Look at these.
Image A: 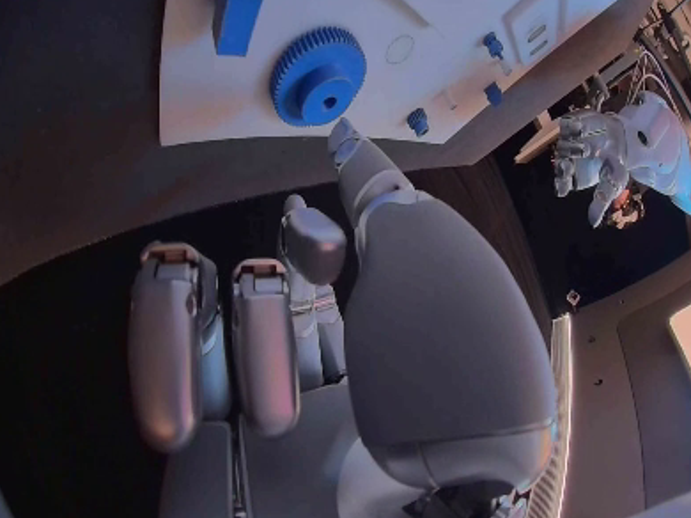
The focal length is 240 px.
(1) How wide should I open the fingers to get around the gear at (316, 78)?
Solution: 5.7 centimeters, roughly.
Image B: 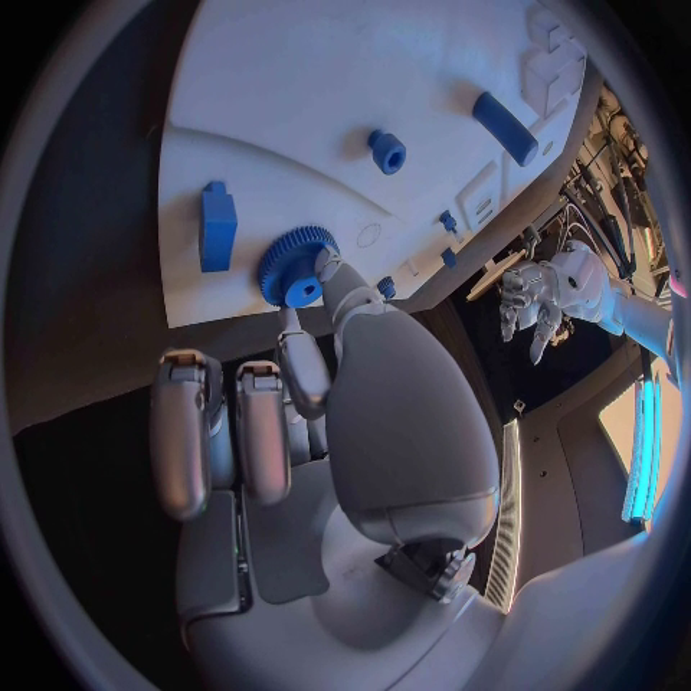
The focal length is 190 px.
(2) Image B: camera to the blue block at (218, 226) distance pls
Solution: About 5.5 centimeters from the camera.
